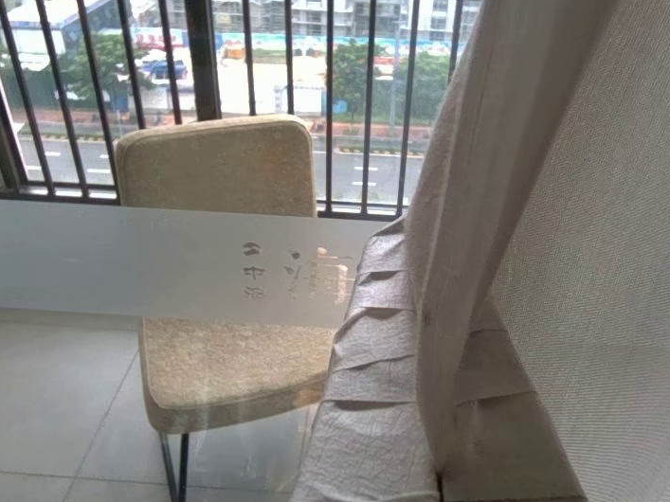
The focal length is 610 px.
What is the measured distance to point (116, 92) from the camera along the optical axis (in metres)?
1.930

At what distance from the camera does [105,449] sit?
1.682 m

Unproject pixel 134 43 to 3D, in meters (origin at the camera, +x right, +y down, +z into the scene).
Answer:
(-0.584, -0.606, 1.834)

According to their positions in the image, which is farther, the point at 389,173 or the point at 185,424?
the point at 389,173

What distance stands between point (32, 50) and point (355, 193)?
1.072m

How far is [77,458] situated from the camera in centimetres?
165.3

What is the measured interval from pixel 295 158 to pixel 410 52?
465mm

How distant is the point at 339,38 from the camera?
68.38 inches

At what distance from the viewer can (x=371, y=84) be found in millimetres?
1785

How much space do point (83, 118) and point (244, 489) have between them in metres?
1.251

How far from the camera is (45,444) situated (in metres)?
1.688

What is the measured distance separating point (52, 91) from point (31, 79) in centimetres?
7.0

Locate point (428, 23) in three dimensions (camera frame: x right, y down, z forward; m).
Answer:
(0.260, -0.620, 1.676)

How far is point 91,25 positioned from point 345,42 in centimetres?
74.5

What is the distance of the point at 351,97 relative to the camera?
71.44 inches

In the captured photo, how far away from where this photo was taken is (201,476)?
158.7 centimetres

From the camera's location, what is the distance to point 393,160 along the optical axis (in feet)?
6.256

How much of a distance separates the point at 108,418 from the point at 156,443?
0.591ft

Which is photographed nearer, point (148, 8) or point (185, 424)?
point (185, 424)

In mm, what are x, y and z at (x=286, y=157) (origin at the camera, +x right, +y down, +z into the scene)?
(-120, -236, 1588)
